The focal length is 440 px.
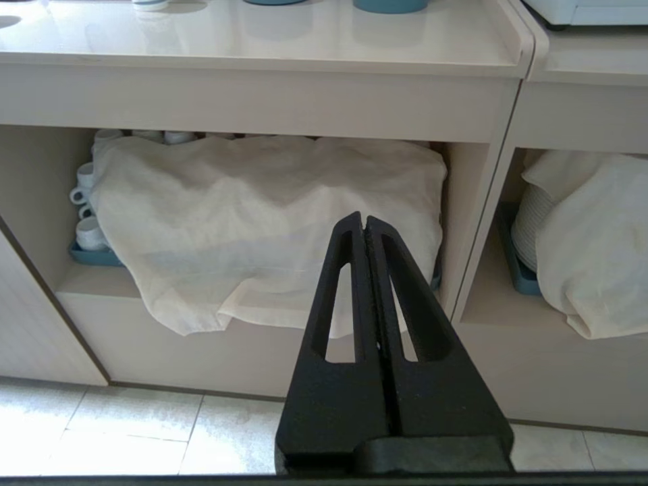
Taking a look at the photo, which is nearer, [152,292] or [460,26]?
[460,26]

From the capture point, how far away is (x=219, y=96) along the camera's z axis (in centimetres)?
57.7

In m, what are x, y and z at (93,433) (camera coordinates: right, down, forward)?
(-0.582, 0.481, 1.103)

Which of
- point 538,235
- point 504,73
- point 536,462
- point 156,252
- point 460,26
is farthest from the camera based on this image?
point 536,462

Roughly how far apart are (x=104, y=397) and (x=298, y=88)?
1020 millimetres

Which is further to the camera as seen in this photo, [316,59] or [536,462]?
[536,462]

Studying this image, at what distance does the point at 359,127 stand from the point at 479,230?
0.851 ft

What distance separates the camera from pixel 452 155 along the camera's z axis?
815 millimetres

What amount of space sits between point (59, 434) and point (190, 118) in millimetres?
955

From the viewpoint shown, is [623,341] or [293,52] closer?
[293,52]

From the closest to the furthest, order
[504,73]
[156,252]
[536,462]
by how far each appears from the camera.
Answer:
[504,73] < [156,252] < [536,462]

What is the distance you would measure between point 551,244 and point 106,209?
864 mm

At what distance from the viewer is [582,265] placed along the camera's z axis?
805mm

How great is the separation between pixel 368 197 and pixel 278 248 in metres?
0.200

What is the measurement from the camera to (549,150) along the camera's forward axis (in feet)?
2.515

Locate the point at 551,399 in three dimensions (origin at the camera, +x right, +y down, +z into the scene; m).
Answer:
(0.522, 0.358, 0.991)

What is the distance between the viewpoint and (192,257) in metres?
0.906

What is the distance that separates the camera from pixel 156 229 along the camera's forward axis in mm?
889

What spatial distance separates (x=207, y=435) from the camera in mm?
1091

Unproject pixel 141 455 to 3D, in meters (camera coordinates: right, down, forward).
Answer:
(-0.445, 0.519, 1.065)

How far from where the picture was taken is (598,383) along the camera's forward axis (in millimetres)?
925

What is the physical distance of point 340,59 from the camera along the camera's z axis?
0.529 meters

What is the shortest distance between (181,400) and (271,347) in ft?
1.218
